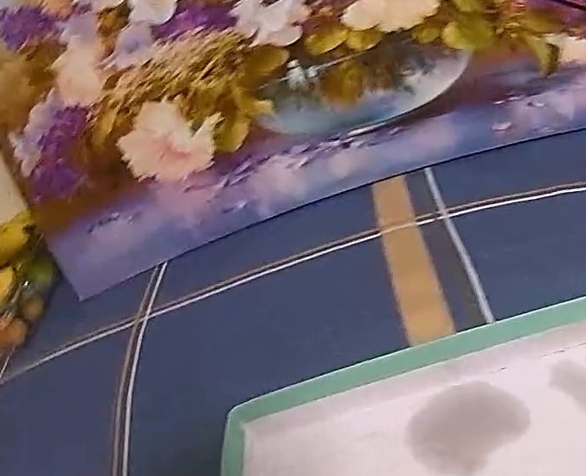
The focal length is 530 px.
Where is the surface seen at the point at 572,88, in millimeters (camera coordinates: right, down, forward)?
(216, -136, 382)

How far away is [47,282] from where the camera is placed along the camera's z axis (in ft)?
1.73

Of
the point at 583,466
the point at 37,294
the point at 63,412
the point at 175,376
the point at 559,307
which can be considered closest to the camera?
the point at 583,466

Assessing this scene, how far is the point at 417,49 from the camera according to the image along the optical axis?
15.19 inches

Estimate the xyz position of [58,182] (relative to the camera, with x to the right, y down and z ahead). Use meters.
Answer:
(-0.214, -0.061, 0.446)

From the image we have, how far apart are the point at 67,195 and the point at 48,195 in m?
0.02

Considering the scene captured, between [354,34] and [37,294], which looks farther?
[37,294]

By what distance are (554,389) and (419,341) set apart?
0.260 feet

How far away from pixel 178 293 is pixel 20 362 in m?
0.20

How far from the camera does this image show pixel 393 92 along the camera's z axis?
401 mm

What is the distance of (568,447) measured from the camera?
20.0cm

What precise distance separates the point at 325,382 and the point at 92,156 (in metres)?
0.30

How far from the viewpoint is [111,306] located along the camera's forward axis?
0.46m

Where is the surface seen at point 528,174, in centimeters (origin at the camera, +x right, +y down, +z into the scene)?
(17.2, -5.4, 37.0)

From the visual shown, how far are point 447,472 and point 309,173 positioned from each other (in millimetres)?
275

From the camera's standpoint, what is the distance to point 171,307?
0.41 metres

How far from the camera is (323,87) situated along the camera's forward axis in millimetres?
405

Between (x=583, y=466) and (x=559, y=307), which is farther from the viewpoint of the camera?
(x=559, y=307)

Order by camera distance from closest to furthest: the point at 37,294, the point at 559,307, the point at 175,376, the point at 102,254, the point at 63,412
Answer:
the point at 559,307
the point at 175,376
the point at 63,412
the point at 102,254
the point at 37,294

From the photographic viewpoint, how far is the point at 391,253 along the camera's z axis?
1.136ft

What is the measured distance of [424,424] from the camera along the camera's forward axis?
0.24 m

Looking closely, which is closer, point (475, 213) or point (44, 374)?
point (475, 213)

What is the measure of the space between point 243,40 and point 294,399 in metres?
0.27
